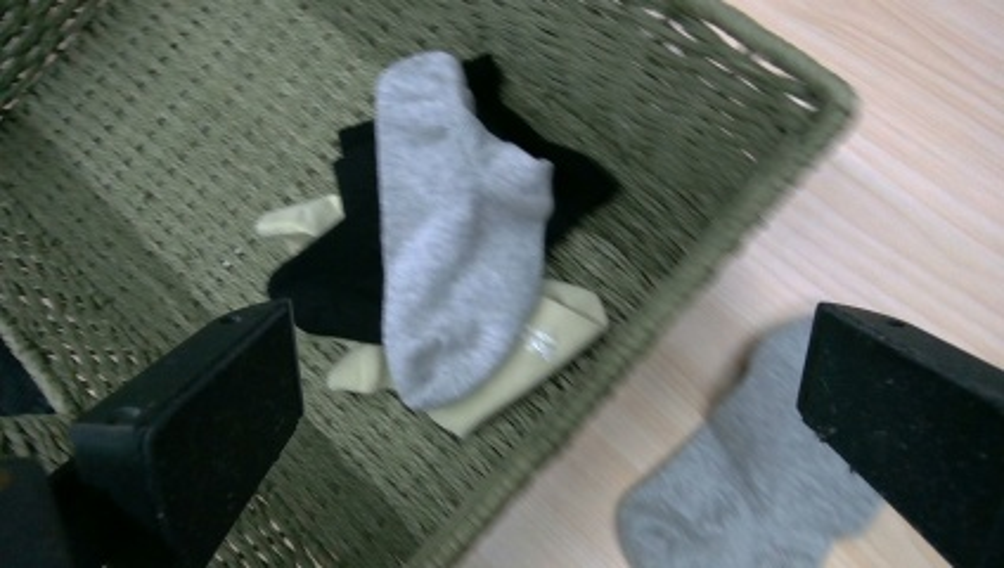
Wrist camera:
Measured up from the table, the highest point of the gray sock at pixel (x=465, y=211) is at 6.8 centimeters.
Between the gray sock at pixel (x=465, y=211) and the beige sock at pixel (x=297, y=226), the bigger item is the gray sock.
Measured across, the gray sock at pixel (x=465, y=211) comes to 7.0 centimeters.
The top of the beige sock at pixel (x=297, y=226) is 6.9 centimeters above the table.
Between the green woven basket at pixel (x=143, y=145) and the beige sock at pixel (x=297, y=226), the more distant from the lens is the green woven basket.
